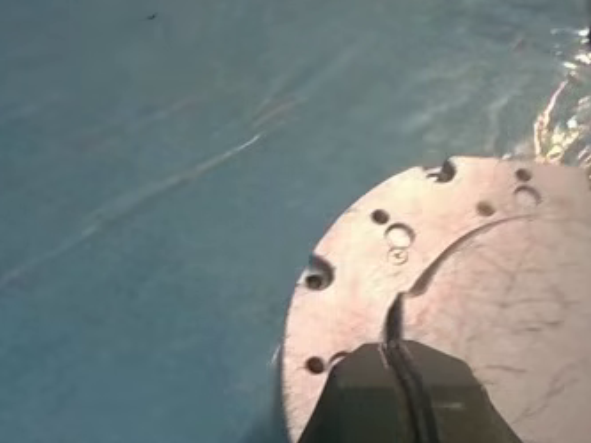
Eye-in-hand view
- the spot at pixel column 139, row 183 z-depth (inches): 9.4
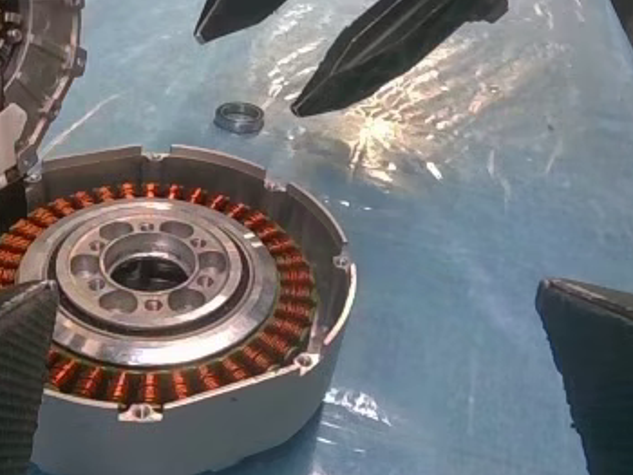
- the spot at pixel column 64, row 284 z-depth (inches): 6.0
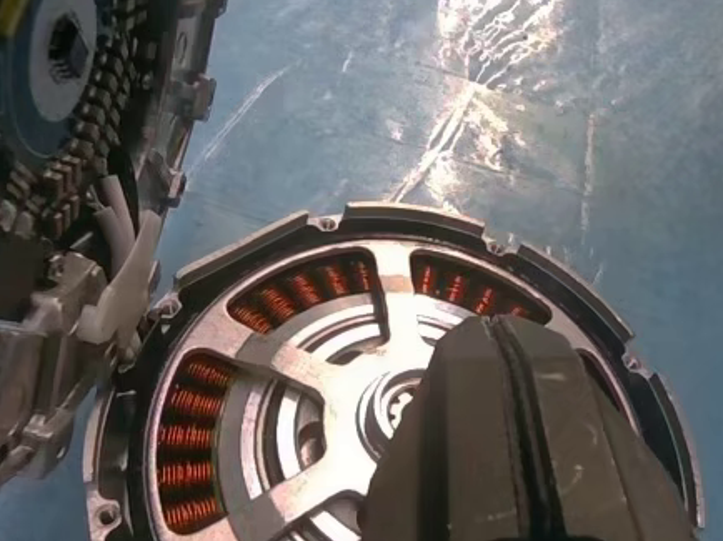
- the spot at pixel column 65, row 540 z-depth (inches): 4.7
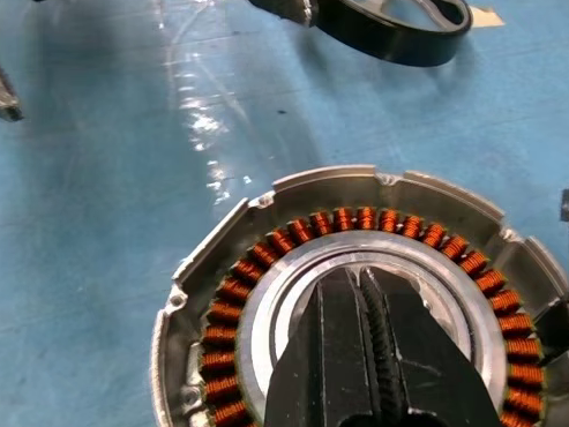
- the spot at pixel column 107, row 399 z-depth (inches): 4.9
